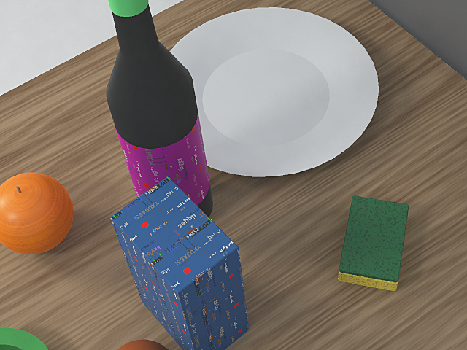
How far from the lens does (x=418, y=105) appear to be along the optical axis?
872mm

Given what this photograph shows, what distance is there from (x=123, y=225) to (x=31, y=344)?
17.8 cm

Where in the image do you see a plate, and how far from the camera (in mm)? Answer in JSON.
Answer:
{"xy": [277, 90], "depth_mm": 895}

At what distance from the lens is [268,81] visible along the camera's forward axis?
2.965 feet

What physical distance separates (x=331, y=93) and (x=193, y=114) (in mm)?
259

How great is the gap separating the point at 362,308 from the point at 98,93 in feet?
1.328

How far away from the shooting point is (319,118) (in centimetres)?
86.6

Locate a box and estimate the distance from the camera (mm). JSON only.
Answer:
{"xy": [183, 267], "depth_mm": 593}

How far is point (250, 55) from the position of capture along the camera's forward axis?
3.049 ft

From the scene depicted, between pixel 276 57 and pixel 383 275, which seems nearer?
pixel 383 275

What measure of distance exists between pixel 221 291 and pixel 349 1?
0.495m

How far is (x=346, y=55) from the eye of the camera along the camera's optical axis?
2.964 feet

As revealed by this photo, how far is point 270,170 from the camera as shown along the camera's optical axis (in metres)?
0.811

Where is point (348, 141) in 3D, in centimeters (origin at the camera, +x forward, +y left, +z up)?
(82.4, -12.3, 3.6)

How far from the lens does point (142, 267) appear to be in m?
0.638

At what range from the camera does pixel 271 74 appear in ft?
2.985

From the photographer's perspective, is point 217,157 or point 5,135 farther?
point 5,135

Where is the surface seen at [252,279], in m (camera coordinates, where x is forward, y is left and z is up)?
(0.760, -0.018, -0.104)

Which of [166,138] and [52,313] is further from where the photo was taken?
[52,313]
